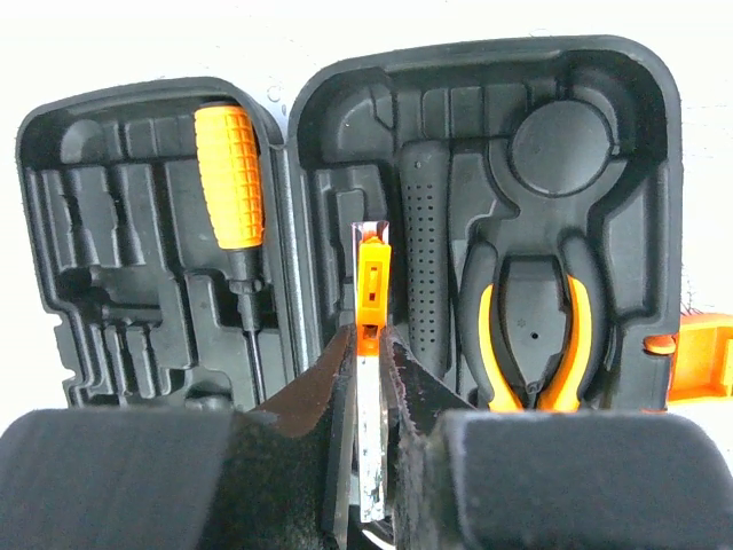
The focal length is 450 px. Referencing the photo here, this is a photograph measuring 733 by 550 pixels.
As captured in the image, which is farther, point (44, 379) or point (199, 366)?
point (44, 379)

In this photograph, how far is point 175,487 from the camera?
31 millimetres

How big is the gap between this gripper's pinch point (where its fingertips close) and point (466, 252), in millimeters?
65

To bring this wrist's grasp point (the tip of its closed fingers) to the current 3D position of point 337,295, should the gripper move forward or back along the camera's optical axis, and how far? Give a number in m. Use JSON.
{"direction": "forward", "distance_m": 0.053}

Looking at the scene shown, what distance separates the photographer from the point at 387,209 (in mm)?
193

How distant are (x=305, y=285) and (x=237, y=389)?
7.4 centimetres

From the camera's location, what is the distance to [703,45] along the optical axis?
16.6 cm

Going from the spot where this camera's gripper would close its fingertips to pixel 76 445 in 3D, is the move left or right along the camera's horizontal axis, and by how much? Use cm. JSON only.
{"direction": "left", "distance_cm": 2.1}

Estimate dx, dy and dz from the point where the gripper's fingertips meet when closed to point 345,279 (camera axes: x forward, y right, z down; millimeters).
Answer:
(54, -11, -19)

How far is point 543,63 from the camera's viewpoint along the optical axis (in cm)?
15.6

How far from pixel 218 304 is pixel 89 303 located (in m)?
0.085

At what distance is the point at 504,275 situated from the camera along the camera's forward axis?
0.188 meters

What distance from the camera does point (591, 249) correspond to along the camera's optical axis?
0.172m

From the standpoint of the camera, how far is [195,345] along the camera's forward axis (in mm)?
235

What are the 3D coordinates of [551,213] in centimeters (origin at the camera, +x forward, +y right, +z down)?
(18.6, 7.5, -2.8)

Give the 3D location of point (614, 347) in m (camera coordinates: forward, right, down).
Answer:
(0.175, 0.096, 0.027)

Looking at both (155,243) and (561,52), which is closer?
(561,52)

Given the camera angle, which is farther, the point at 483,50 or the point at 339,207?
the point at 339,207

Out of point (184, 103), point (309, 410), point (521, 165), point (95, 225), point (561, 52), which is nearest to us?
point (309, 410)

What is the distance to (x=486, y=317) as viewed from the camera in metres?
0.185

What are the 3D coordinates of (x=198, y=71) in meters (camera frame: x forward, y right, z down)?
(0.220, -0.085, -0.103)

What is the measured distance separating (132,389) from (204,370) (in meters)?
0.044

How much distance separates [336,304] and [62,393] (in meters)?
0.230

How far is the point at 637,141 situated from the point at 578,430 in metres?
0.163

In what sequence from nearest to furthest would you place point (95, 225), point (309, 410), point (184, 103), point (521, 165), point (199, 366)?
1. point (309, 410)
2. point (521, 165)
3. point (184, 103)
4. point (95, 225)
5. point (199, 366)

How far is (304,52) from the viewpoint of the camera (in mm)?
205

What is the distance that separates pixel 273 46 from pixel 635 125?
15.8cm
